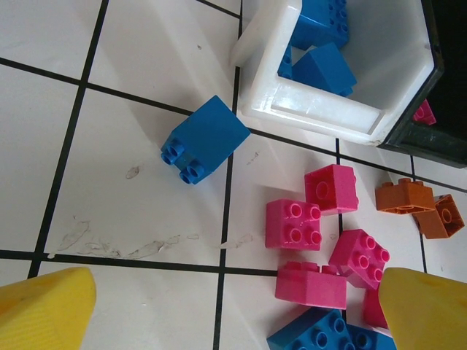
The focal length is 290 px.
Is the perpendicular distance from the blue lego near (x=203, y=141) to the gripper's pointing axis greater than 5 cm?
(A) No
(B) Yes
(A) No
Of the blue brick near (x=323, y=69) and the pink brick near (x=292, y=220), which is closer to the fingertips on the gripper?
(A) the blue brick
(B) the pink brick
(B) the pink brick
